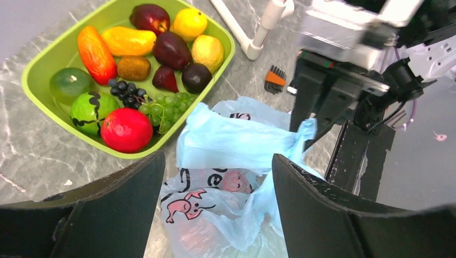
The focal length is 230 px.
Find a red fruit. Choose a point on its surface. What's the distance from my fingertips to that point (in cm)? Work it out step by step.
Where the fingertips would meet: pixel (217, 157), depth ≈ 14.9 cm
Red fruit: pixel (127, 131), depth ≈ 36.5 cm
Ahead = object depth − fingertip depth = 36.5 − 14.9 = 21.6 cm
Right of the fingertips ≈ -15.1 cm
Down from the fingertips ≈ -1.5 cm
Distance = √(ahead² + right² + down²) = √(21.6² + (-15.1)² + (-1.5)²) = 26.4 cm
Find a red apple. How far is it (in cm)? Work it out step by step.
Pixel: (149, 17)
Edge pixels: (132, 11), (169, 25)
Span in the image = √((169 − 132)² + (25 − 11)²) = 40 px
Real span ≈ 8.5 cm
Distance from the camera = focal length × real span ÷ span in the image = 230 × 8.5 ÷ 40 = 48.9 cm
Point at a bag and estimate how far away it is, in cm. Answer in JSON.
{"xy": [219, 201], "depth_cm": 31.9}
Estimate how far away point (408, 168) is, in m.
0.562
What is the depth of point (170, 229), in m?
0.315
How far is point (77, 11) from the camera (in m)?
0.547
